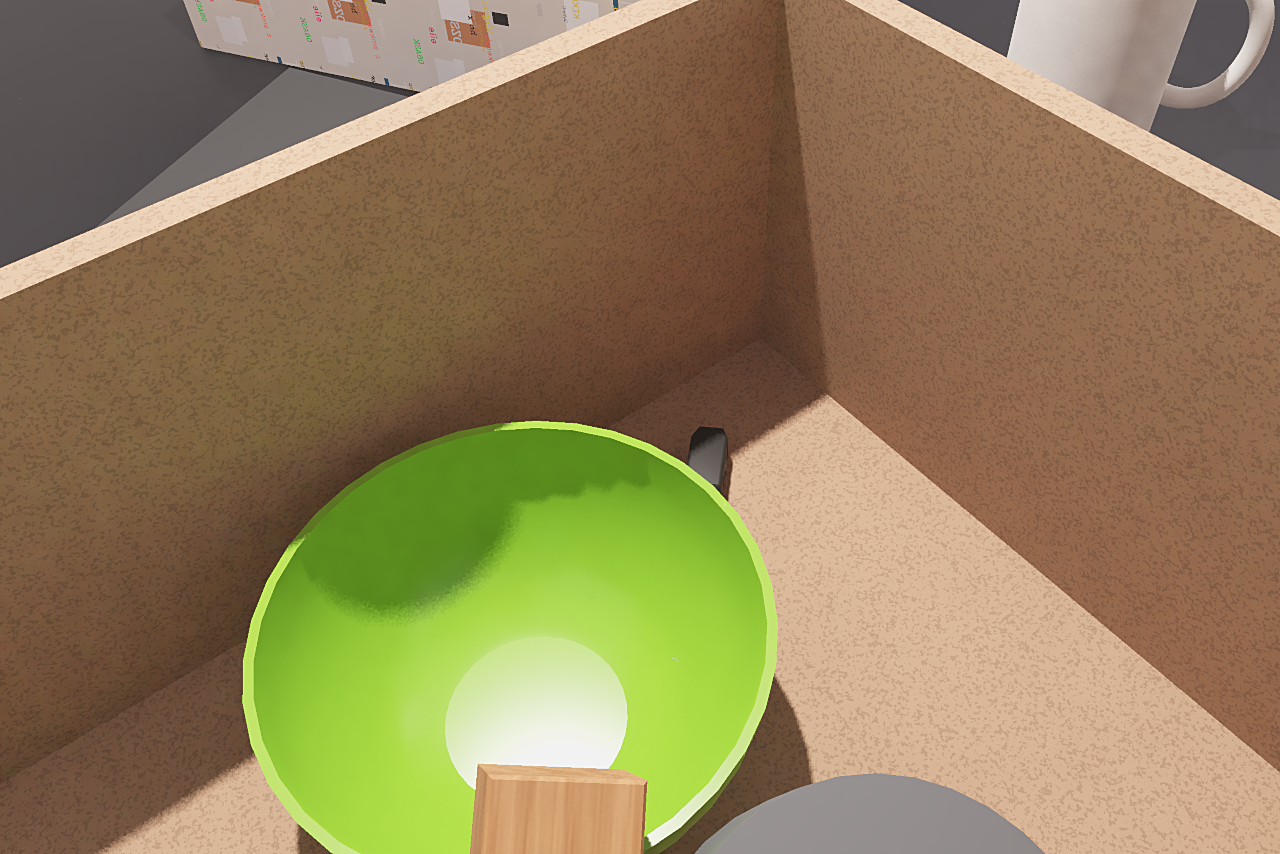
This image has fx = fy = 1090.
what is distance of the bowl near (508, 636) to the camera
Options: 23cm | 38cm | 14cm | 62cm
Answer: 38cm
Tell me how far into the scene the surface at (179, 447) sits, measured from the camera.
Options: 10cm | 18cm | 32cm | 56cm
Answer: 32cm
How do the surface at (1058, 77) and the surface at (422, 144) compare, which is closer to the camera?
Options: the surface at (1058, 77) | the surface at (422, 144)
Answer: the surface at (422, 144)
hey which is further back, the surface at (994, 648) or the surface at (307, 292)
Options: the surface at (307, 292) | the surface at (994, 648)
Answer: the surface at (994, 648)
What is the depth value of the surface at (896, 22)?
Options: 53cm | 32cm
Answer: 32cm
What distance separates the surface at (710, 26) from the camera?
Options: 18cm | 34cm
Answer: 34cm
